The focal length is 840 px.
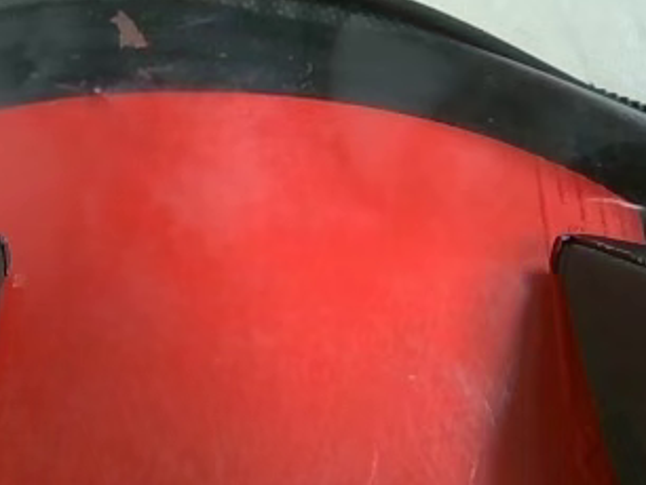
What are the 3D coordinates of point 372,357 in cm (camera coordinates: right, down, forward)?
(0.6, 1.4, 10.4)

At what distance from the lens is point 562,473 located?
0.320 ft

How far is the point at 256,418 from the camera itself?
0.099 meters

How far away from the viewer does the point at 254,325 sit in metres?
0.105

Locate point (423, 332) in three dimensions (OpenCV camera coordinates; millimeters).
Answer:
(12, 11, 106)

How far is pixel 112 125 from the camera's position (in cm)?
11.8

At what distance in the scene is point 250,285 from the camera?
10.7 cm

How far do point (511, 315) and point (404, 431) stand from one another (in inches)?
0.80

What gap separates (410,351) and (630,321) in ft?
0.082

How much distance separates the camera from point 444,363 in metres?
0.104

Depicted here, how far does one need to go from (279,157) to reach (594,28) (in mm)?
60

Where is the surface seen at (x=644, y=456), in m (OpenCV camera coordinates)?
(0.032, 0.022, 0.091)

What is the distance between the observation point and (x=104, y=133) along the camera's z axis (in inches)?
4.64

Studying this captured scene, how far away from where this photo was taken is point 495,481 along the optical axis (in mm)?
98

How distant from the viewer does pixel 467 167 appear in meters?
0.116

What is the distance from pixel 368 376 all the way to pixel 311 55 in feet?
0.154

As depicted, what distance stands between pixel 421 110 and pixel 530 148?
16 mm
